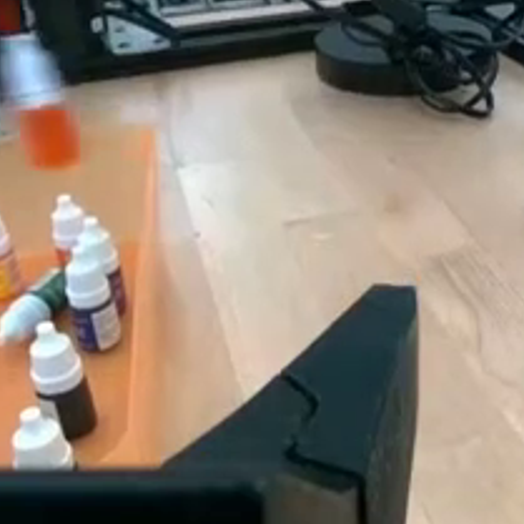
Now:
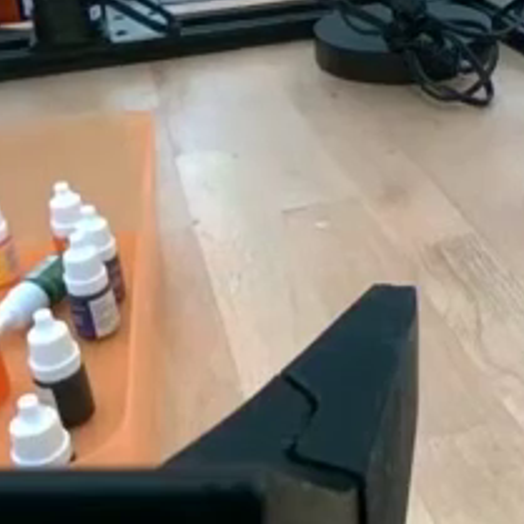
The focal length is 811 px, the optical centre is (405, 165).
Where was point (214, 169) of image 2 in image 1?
[215, 181]
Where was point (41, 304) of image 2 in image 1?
[43, 317]
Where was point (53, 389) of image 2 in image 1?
[56, 402]
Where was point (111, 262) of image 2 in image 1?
[113, 274]
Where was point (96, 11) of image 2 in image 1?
[98, 23]
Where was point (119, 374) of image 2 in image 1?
[120, 387]
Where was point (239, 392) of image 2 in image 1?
[240, 399]
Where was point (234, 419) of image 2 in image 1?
on the gripper
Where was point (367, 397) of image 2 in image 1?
on the gripper
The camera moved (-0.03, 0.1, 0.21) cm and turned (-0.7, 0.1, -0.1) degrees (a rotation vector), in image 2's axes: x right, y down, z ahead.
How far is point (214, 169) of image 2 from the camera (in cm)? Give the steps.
Same point in image 1: (215, 181)
Lens distortion: small
Corrected for the turn = (215, 181) rotated by (0.7, -0.1, 0.1) degrees = (214, 171)
Parallax in y = 171 - 169 = 2 px, too small to triangulate
Depth: about 50.6 cm
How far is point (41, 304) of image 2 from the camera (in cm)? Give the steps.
Same point in image 1: (43, 317)
Lens distortion: small
Corrected for the turn = (43, 317) rotated by (0.7, -0.1, 0.1) degrees = (42, 306)
Parallax in y = 306 - 304 = 2 px, too small to triangulate
Depth: about 36.2 cm
